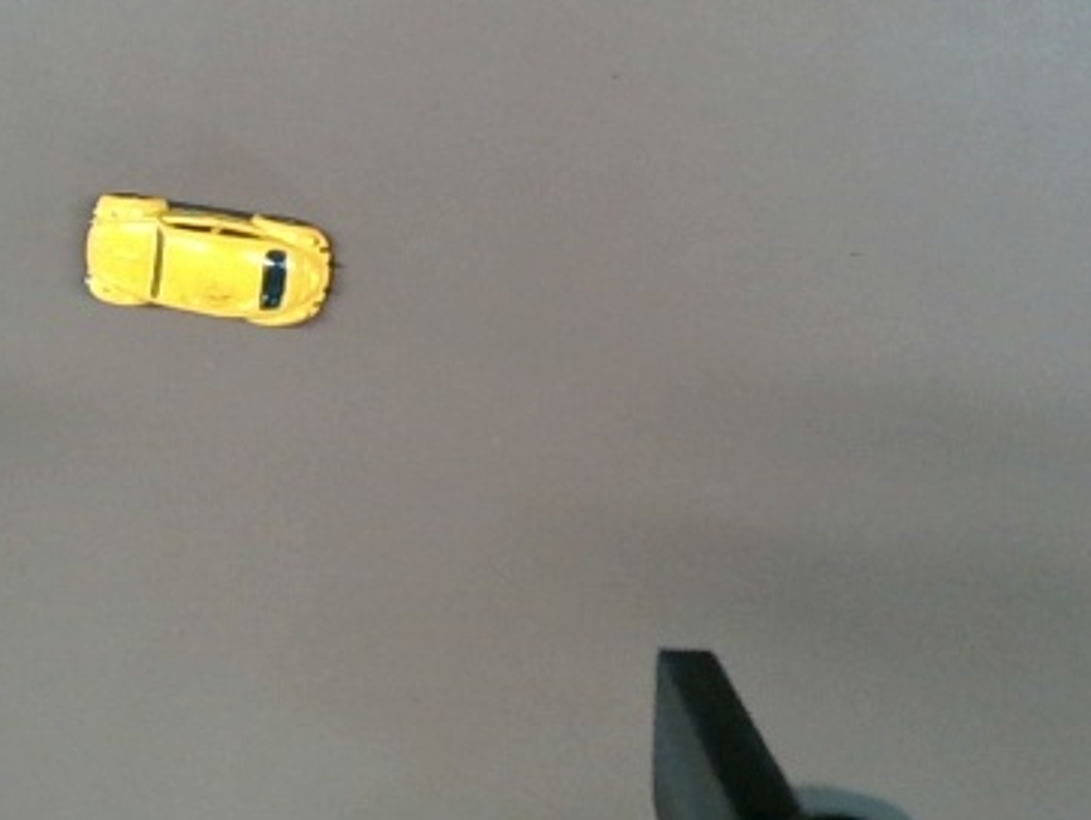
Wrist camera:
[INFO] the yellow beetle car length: 104 mm.
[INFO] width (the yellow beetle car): 46 mm.
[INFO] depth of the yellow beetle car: 491 mm.
